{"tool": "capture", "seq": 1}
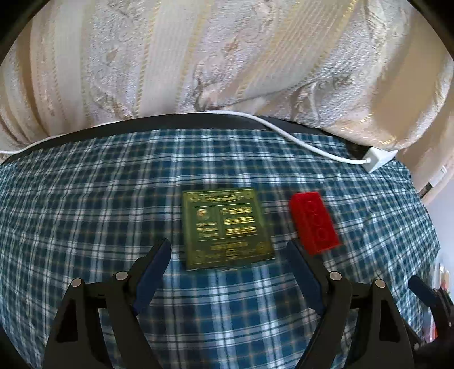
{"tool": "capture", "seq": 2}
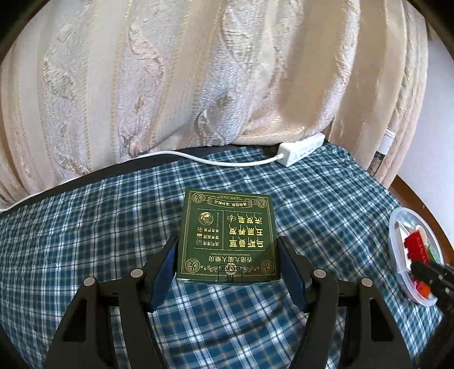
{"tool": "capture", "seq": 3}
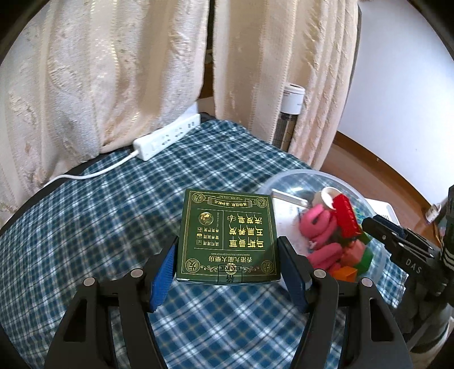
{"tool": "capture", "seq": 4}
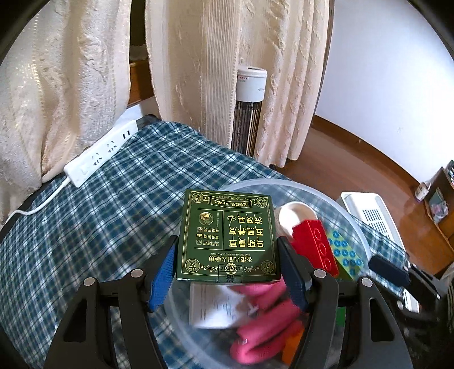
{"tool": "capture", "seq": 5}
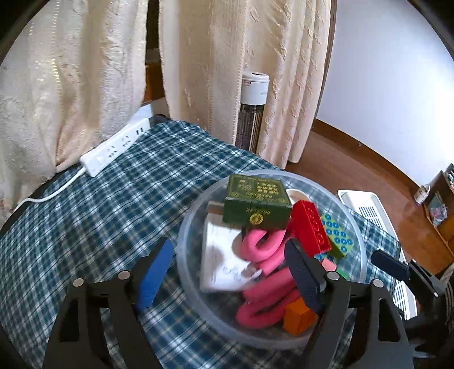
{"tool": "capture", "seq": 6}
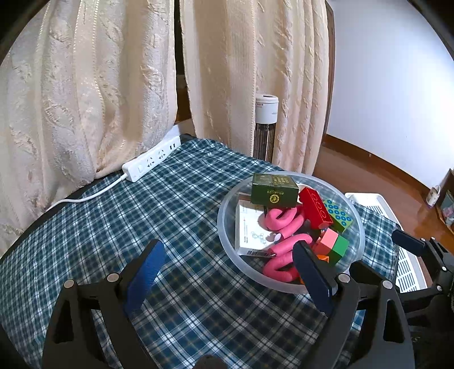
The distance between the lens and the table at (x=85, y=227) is 26.3 cm.
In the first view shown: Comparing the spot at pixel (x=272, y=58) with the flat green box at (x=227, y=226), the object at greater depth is the spot at pixel (x=272, y=58).
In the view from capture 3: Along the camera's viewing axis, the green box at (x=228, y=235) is 10.9 cm out.
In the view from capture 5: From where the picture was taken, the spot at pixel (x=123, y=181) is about 26.9 cm away.
